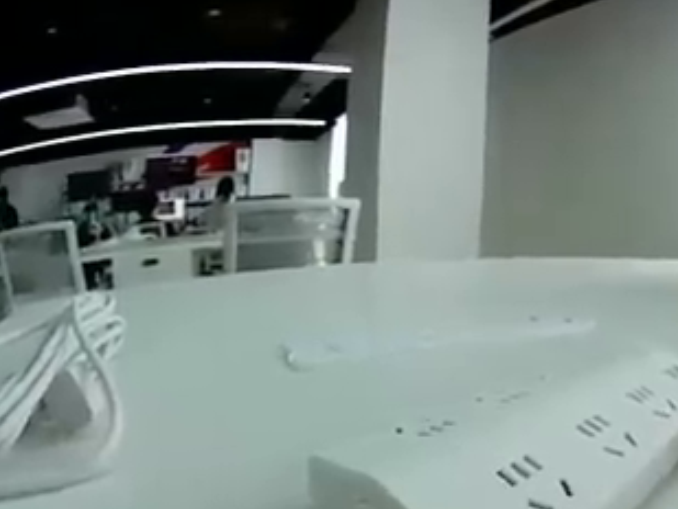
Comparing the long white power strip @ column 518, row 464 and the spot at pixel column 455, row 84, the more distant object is the spot at pixel column 455, row 84.
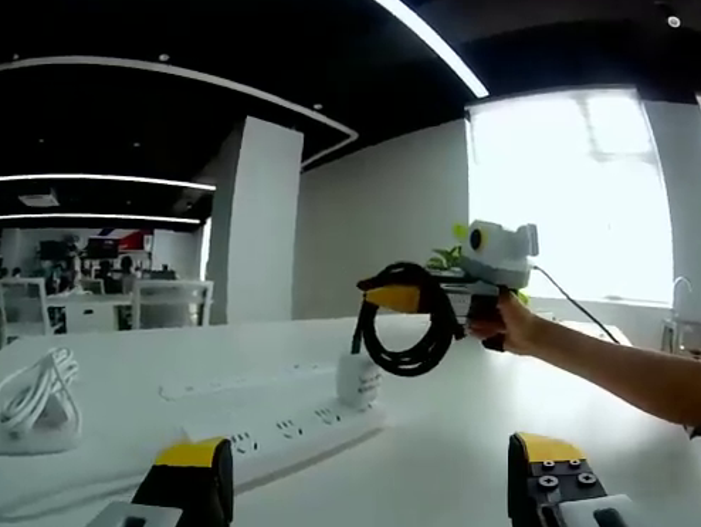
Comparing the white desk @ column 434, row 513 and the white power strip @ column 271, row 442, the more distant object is the white power strip.
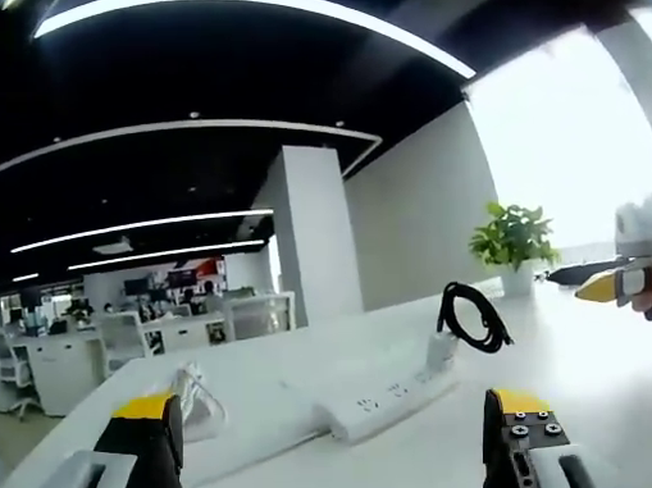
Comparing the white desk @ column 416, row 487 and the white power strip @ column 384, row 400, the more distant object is the white power strip.
